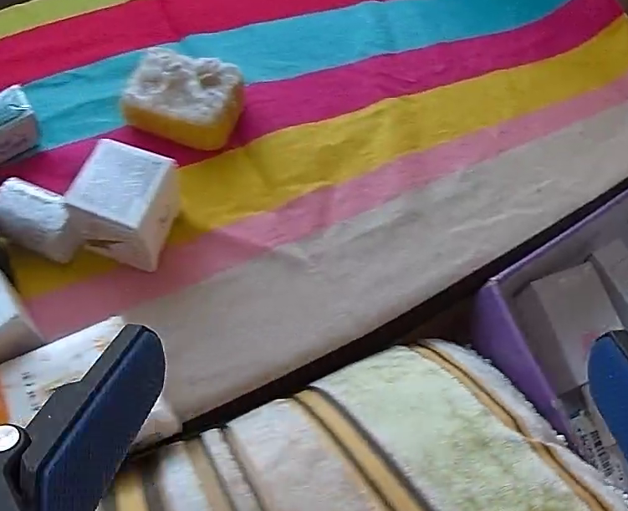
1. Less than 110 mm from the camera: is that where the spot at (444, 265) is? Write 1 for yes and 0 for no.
0
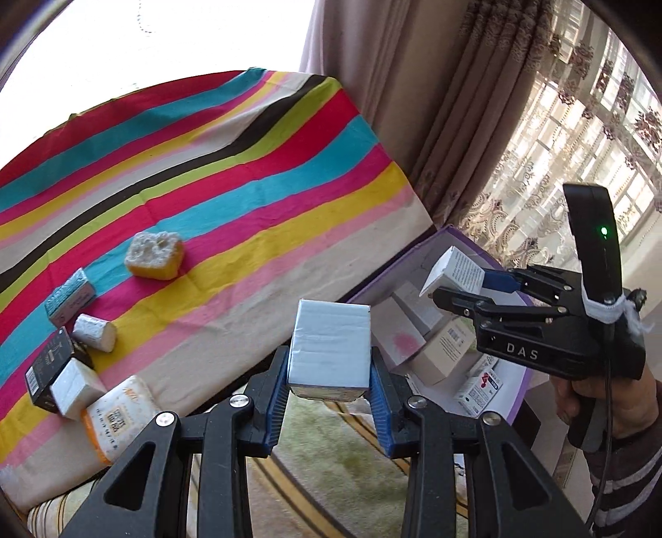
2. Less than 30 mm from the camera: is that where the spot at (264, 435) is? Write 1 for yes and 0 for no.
0
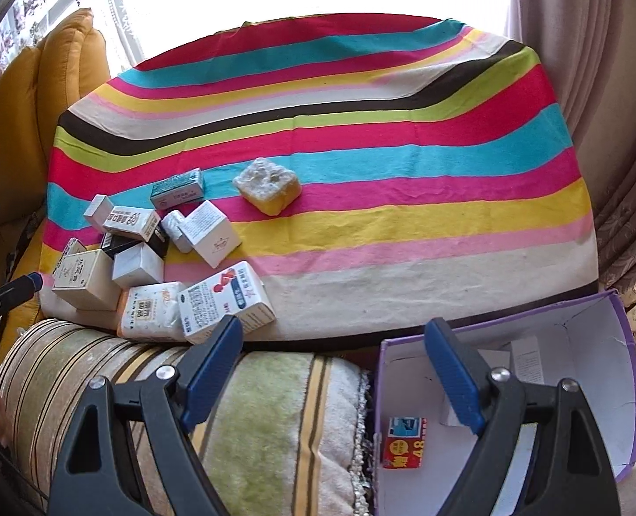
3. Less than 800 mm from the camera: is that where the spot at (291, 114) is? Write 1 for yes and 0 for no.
1
